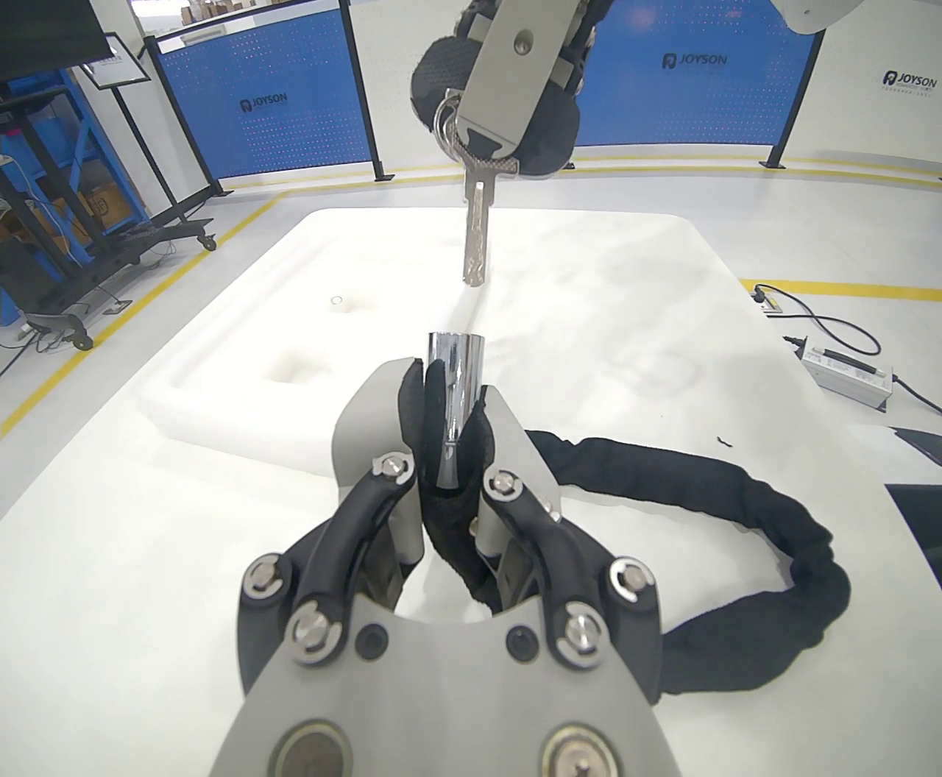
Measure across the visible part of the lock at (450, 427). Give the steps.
Actual span ~ 4.9 cm
Edge pixels: (446, 487), (457, 332)
Span in pixels = sqrt((457 - 446)**2 + (487 - 332)**2) = 155 px
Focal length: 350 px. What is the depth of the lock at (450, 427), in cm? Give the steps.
Depth = focal length * actual span / span in pixels = 350 * 4.9 / 155 = 11.1 cm
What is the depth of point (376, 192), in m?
2.619
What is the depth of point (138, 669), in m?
0.158
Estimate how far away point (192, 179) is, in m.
2.800
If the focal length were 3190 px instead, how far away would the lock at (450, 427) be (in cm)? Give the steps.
Depth = focal length * actual span / span in pixels = 3190 * 4.9 / 155 = 100.8 cm
